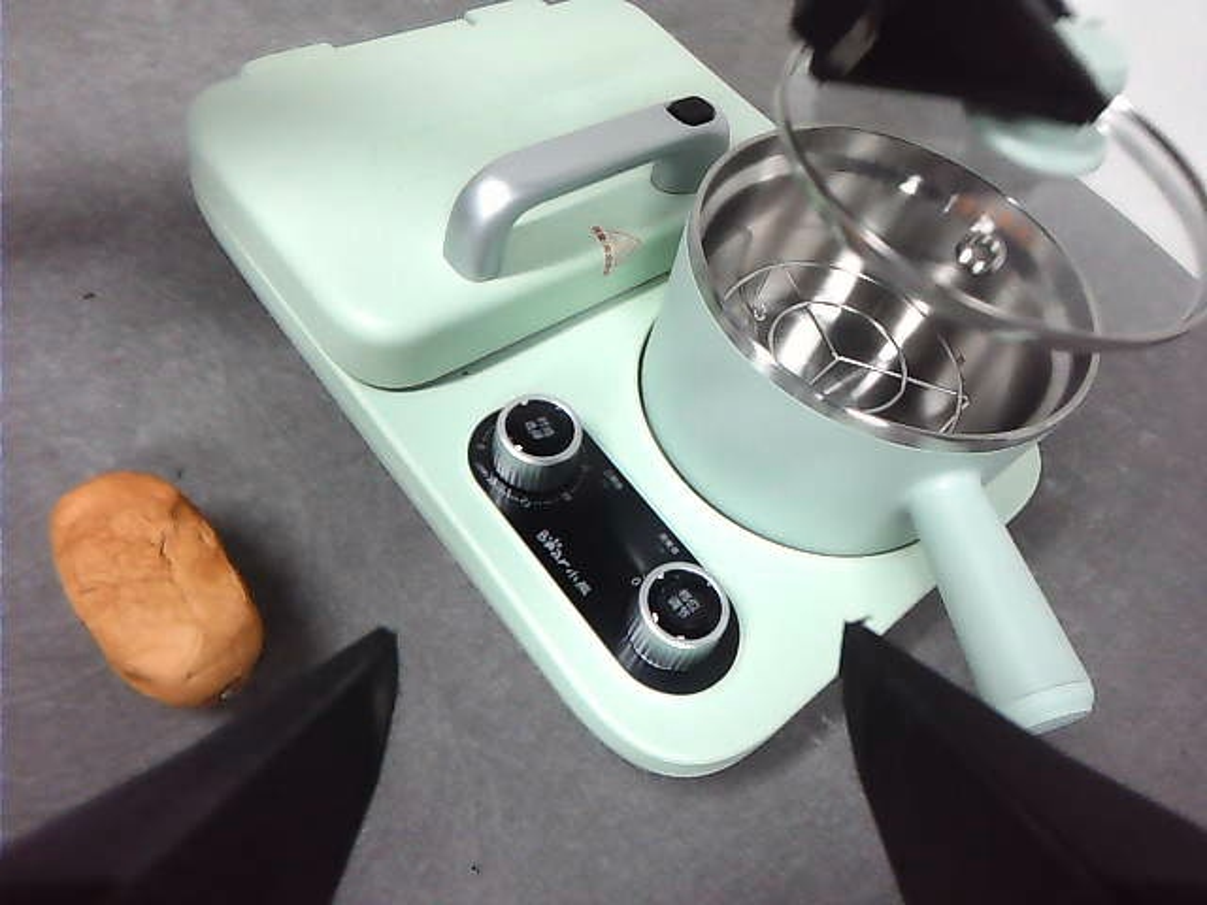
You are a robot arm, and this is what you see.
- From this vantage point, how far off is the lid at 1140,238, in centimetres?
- It's about 62 centimetres away.
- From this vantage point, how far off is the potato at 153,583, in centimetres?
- It's about 29 centimetres away.
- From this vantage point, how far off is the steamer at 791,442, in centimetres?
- It's about 29 centimetres away.
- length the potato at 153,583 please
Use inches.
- Around 4 inches long.
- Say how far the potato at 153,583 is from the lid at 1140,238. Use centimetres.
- I'd say 66 centimetres.
